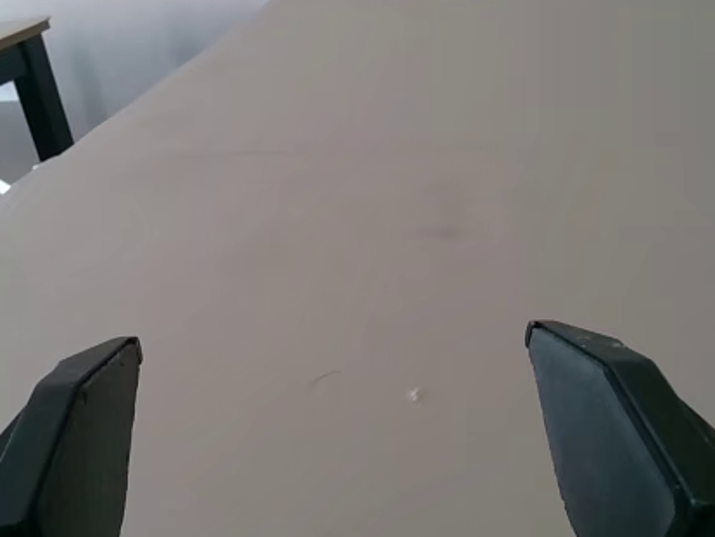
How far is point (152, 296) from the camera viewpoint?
302 millimetres

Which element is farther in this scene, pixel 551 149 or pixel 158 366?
pixel 551 149

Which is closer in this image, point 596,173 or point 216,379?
point 216,379

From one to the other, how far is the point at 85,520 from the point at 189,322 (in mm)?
197

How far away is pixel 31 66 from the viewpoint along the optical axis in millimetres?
1127

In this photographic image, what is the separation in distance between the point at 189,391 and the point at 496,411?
0.354 feet

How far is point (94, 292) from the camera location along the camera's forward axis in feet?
1.012

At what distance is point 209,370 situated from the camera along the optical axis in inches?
9.94

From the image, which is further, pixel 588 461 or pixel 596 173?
pixel 596 173

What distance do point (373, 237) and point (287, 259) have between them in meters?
0.044

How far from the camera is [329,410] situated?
0.755 ft

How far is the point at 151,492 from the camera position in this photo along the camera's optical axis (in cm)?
20.0

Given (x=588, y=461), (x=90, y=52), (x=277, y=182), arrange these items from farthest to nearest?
(x=90, y=52) → (x=277, y=182) → (x=588, y=461)

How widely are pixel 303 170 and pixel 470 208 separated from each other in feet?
0.371

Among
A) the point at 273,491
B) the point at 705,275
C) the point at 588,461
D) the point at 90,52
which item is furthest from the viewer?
the point at 90,52

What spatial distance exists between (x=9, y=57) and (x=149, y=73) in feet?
1.812

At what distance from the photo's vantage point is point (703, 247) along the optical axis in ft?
1.023

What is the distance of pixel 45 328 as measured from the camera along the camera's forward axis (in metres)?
0.283

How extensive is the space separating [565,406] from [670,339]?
0.167 m

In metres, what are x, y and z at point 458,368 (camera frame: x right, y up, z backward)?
(0.036, -0.036, -0.246)

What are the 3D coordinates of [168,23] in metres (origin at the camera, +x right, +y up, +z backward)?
(-0.428, 0.553, -1.551)

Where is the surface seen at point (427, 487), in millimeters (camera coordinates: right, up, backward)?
(20, -64, -198)

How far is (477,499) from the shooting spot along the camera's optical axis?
0.634 ft
